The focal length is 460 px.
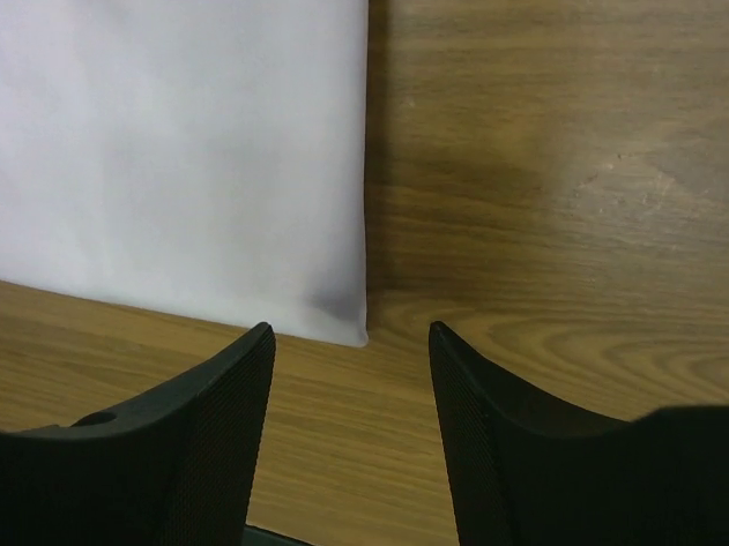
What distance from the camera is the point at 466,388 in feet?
0.313

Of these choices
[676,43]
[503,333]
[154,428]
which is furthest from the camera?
[503,333]

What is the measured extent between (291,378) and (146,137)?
11.5cm

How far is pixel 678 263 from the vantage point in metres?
0.133

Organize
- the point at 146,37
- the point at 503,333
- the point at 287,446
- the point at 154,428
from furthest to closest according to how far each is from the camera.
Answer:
the point at 287,446 > the point at 503,333 > the point at 146,37 > the point at 154,428

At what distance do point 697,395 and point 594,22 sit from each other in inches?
4.98

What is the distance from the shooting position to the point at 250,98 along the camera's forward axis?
0.138 metres

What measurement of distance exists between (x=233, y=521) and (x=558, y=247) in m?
0.118

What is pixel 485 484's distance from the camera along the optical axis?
0.264 ft

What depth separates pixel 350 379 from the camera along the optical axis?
0.642ft

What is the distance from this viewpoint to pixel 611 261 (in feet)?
0.455

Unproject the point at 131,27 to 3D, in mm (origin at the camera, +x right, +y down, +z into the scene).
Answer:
(-70, -74, 135)

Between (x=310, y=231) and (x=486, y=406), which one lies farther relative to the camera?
(x=310, y=231)

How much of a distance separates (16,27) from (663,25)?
18.9 centimetres

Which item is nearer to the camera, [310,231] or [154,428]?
[154,428]

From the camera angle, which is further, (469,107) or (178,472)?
(469,107)

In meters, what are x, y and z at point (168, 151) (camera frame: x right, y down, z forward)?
(-0.068, -0.042, 0.156)

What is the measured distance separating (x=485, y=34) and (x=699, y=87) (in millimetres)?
54

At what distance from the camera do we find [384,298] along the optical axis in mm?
169

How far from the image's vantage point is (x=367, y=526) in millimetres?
250

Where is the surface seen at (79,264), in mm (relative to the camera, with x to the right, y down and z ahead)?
(-119, -3, 189)

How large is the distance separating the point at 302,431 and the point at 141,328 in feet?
0.303

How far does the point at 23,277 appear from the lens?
203 mm
